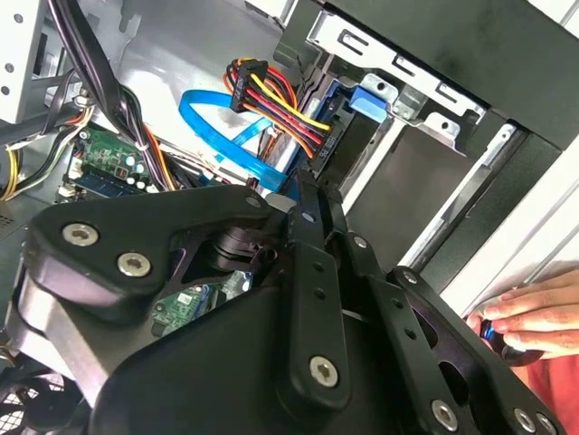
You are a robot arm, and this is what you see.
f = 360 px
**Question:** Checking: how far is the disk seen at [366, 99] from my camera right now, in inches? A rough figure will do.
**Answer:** About 6 in.

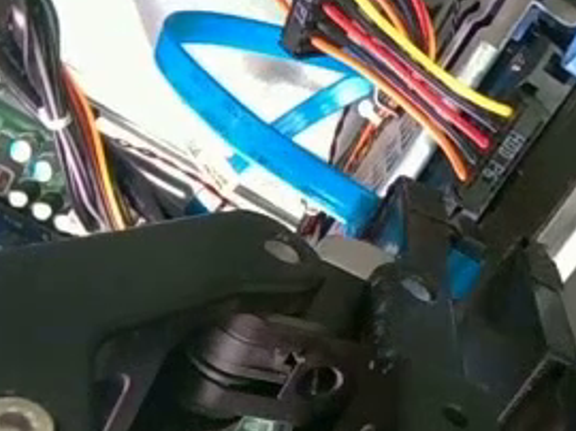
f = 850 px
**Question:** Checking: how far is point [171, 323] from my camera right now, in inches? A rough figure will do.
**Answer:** About 4 in.

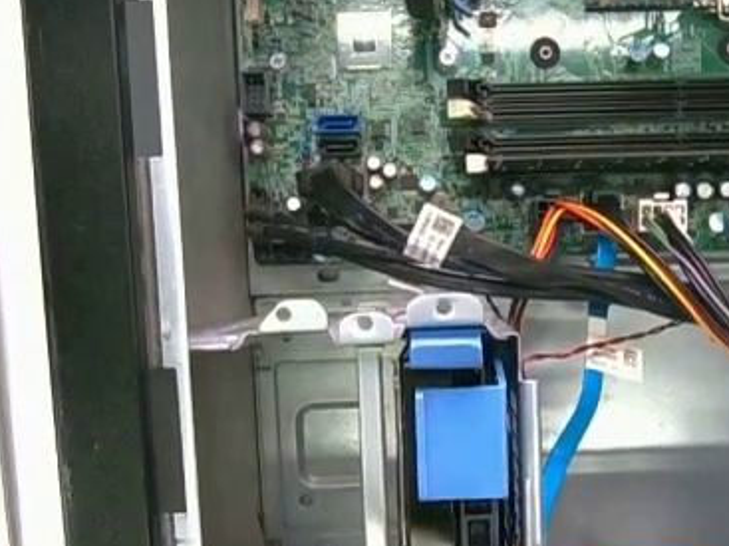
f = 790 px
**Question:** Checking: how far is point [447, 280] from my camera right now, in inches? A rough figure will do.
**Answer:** About 10 in.

